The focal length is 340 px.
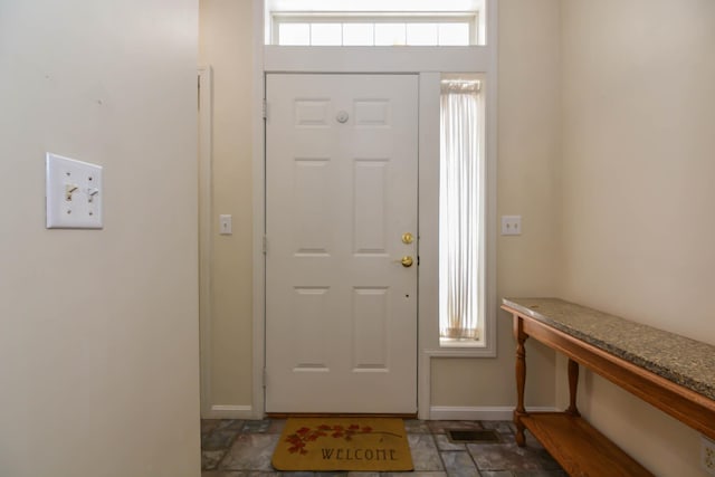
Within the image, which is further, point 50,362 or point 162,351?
point 162,351

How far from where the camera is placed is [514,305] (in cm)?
184

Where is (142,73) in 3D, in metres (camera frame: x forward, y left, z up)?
(0.82, 0.53, 0.40)

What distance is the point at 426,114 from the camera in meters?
2.07

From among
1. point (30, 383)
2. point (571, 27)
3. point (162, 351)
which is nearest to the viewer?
point (30, 383)

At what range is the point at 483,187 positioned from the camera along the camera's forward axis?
2.11 m

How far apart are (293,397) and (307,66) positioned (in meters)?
2.04

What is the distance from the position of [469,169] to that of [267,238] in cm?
135

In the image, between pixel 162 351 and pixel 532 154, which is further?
pixel 532 154

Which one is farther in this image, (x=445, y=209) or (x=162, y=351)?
(x=445, y=209)

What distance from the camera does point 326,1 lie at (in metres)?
2.17

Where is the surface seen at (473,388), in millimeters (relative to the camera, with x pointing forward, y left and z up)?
(2096, -721, -934)

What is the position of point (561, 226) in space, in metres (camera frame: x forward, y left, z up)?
(2.07, -1.26, 0.08)

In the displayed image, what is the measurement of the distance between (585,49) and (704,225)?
46.1 inches

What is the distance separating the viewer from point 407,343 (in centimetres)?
208

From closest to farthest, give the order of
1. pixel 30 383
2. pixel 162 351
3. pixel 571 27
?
pixel 30 383, pixel 162 351, pixel 571 27

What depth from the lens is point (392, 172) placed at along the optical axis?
2080 mm

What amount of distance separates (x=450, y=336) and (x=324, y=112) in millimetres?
1621

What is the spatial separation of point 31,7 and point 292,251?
1.62 meters

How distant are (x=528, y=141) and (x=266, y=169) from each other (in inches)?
64.6

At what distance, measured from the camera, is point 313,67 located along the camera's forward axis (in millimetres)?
2057

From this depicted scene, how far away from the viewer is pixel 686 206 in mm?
1273

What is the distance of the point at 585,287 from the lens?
72.2 inches
